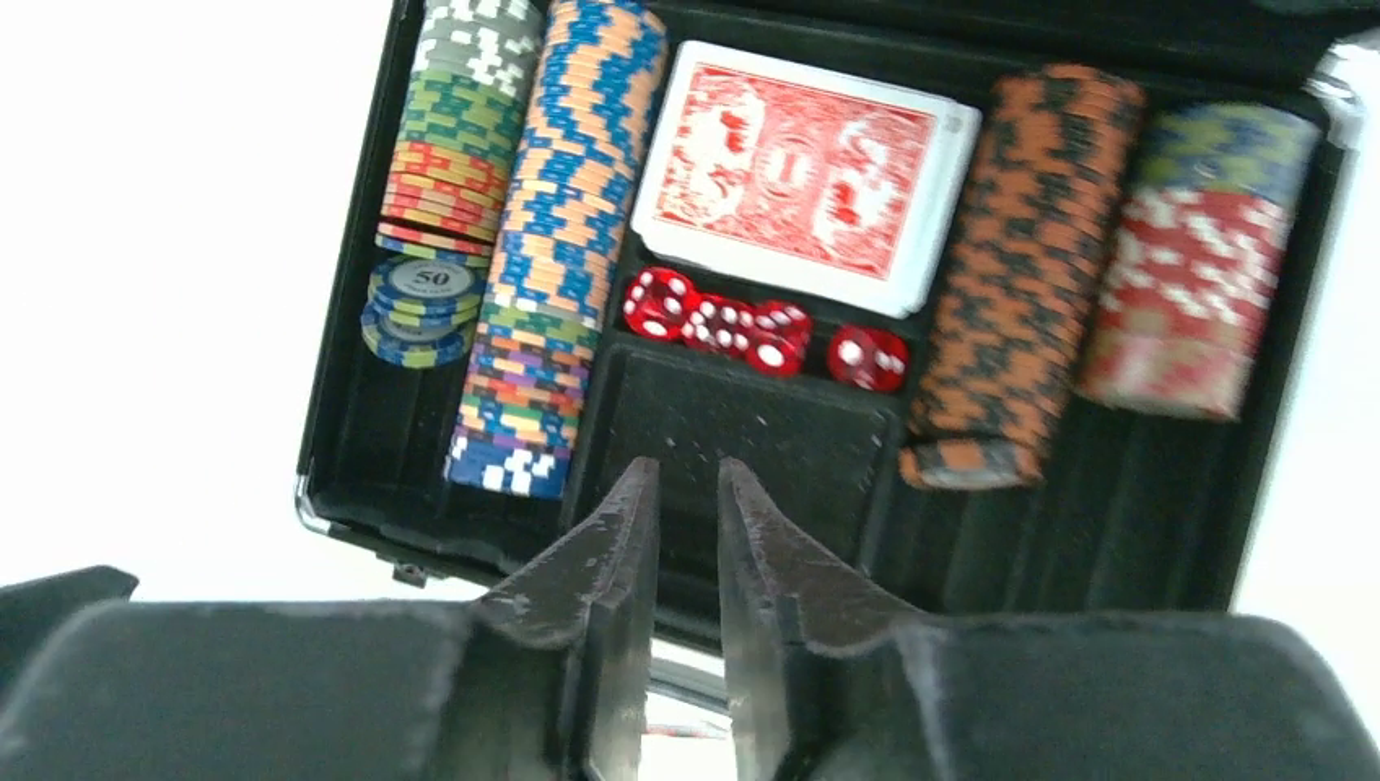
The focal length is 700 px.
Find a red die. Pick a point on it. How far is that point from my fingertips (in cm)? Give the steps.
Where the fingertips would meet: pixel (688, 470), depth ≈ 14.9 cm
Red die: pixel (869, 357), depth ≈ 21.5 cm
Ahead = object depth - fingertip depth = 21.5 - 14.9 = 6.6 cm
Right of the fingertips ≈ 5.5 cm
Down from the fingertips ≈ -2.7 cm
Distance = √(ahead² + right² + down²) = √(6.6² + 5.5² + (-2.7)²) = 9.0 cm
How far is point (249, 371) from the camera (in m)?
0.283
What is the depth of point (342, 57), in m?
0.273
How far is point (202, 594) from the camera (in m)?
0.289
